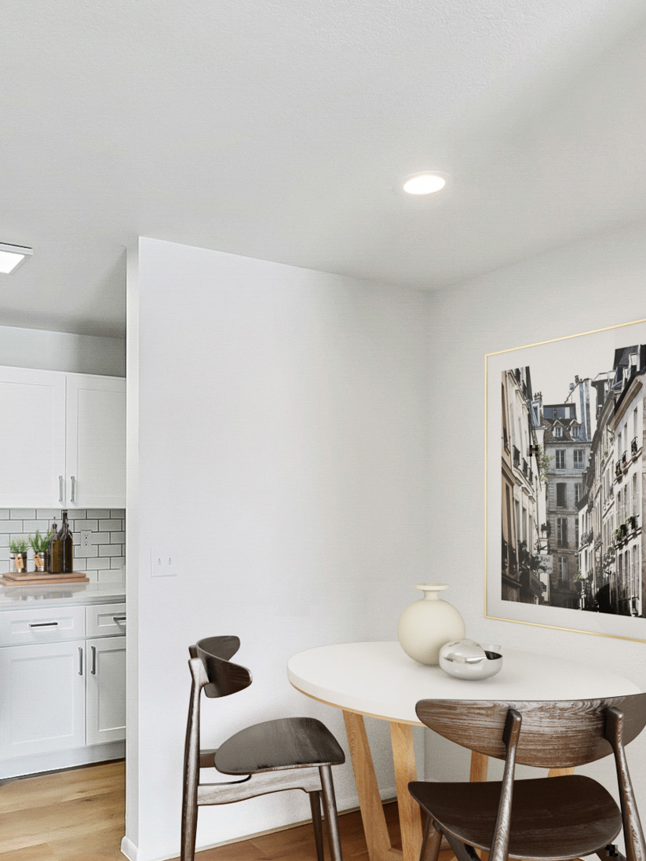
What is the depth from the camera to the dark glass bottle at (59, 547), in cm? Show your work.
Opposite edges: (63, 514), (62, 573)
Actual span across the view ≈ 35.4 cm
Span in the image = √((63 - 62)² + (573 - 514)²) = 59 px
Focal length ≈ 750 px
Depth = focal length × actual span / span in the image = 750 × 35.4 / 59 = 450.0 cm
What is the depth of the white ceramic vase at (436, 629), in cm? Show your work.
Opposite edges: (431, 583), (431, 665)
Actual span across the view ≈ 28.1 cm
Span in the image = 665 - 583 = 82 px
Depth = focal length × actual span / span in the image = 750 × 28.1 / 82 = 257.0 cm
